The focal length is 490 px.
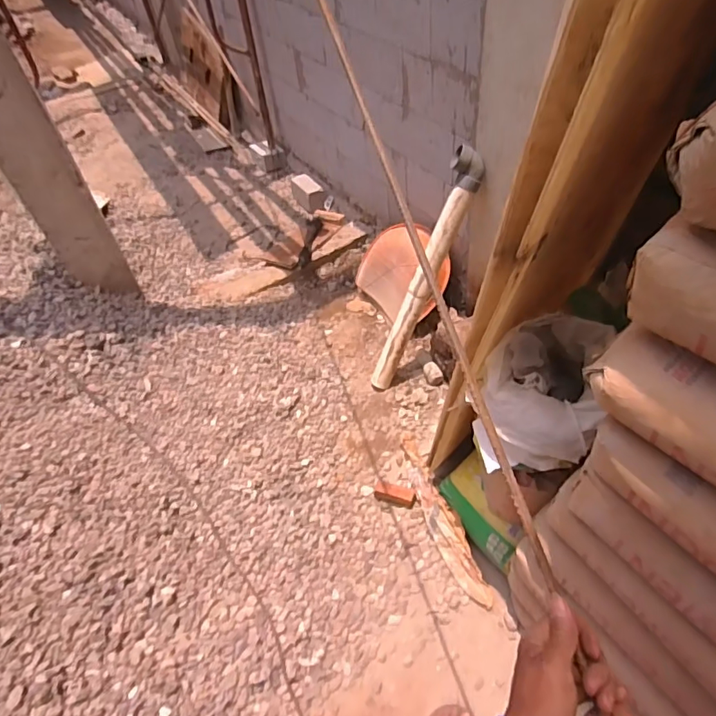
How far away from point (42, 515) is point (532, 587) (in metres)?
1.196

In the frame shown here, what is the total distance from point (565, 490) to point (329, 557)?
33.73 inches

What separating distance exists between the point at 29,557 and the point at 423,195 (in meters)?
1.661

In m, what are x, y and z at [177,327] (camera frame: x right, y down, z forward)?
(-0.668, -0.130, 1.949)

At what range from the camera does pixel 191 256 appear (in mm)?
2661

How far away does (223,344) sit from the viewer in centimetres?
197.8

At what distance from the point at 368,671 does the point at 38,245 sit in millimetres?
2329

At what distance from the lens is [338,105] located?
2.221 m

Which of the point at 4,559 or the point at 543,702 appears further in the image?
the point at 4,559

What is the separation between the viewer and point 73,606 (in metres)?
1.240

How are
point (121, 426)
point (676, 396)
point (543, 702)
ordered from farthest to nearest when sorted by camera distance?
point (121, 426) > point (676, 396) > point (543, 702)

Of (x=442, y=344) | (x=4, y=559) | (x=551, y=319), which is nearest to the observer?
(x=551, y=319)

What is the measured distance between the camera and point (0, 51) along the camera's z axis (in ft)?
4.439

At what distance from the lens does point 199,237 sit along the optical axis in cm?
271.7

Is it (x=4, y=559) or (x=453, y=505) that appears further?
(x=453, y=505)

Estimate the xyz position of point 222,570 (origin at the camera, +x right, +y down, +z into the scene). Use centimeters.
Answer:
(-35.4, 56.8, 142.9)

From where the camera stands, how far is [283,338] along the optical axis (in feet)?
7.021

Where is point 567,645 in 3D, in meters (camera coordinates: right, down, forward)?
(0.175, 0.233, 0.406)

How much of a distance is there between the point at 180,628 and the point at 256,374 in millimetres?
826

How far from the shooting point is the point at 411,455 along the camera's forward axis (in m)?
1.694

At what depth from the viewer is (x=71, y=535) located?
133.6cm

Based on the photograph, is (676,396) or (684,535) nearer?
(676,396)

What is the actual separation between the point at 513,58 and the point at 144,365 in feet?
4.903
